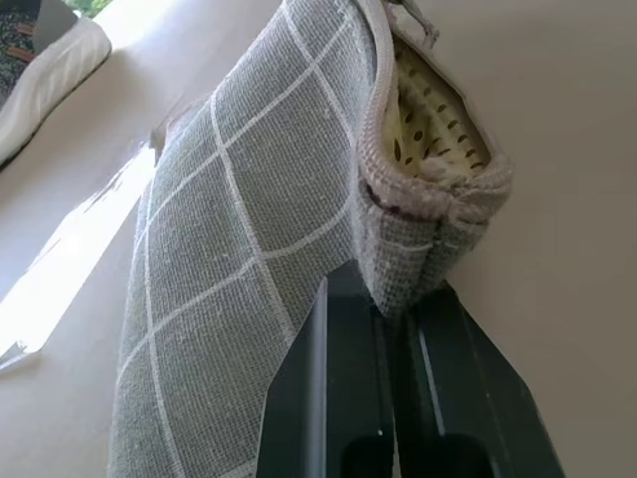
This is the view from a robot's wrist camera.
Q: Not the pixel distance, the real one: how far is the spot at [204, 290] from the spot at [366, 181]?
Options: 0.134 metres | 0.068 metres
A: 0.068 metres
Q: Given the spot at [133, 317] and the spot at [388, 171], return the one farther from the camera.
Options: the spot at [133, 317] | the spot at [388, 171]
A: the spot at [133, 317]
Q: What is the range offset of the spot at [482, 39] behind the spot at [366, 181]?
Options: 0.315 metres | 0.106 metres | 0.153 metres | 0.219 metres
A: 0.106 metres
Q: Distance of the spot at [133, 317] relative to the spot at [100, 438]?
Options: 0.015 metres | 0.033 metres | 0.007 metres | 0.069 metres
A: 0.033 metres
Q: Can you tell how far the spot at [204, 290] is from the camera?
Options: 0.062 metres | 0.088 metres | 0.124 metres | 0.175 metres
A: 0.124 metres
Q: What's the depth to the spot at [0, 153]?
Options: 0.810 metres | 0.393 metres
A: 0.393 metres
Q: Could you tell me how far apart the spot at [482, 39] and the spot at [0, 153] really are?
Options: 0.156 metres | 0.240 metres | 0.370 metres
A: 0.370 metres
